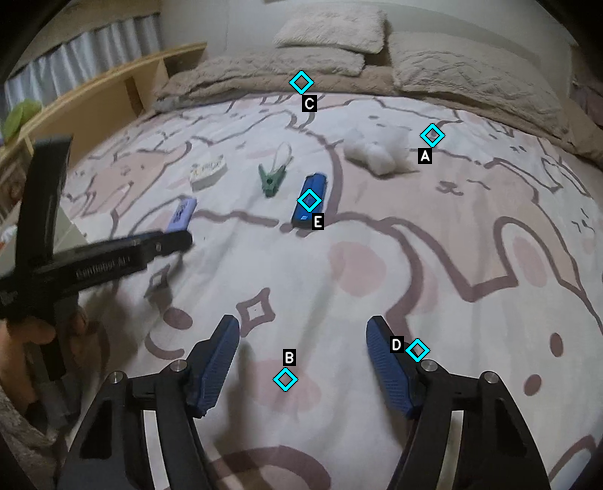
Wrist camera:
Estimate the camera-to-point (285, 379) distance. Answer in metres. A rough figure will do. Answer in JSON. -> {"value_m": 0.12}
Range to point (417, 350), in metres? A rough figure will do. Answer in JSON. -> {"value_m": 0.12}
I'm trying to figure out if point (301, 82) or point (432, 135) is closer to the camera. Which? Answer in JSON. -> {"value": "point (432, 135)"}
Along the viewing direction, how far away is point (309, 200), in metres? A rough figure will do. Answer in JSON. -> {"value_m": 0.21}
